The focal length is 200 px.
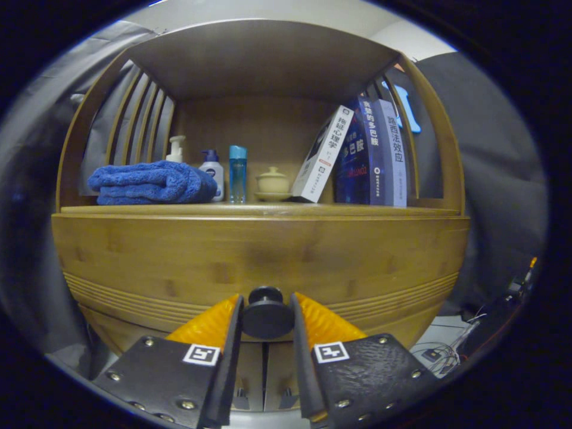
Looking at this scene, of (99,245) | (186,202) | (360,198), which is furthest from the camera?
(360,198)

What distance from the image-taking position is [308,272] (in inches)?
6.35

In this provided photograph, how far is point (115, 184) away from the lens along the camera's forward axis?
17.6 cm

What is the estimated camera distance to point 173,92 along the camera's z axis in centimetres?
39.0

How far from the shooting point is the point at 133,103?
23.8 centimetres

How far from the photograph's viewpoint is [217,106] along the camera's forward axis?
472 millimetres

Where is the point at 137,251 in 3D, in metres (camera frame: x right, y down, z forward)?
(-0.134, 0.038, 0.137)

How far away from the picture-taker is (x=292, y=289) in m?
0.16

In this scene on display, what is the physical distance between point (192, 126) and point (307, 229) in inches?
20.46

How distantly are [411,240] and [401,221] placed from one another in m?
0.03

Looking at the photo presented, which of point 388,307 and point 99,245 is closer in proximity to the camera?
point 99,245

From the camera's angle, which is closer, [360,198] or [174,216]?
[174,216]

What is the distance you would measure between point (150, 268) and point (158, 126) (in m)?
0.45

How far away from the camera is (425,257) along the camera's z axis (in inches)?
7.22

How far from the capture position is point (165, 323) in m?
0.14

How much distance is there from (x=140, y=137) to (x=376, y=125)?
1.644ft

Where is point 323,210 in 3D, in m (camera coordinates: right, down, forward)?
(0.031, -0.004, 0.160)

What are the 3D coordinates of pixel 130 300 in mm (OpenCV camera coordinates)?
(-162, 104, 138)

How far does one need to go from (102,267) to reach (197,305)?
0.12 metres

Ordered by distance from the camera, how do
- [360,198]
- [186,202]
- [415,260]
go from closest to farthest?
[415,260] < [186,202] < [360,198]

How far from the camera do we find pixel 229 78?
1.243 ft

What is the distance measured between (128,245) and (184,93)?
547mm

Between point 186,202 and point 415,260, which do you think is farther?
point 186,202
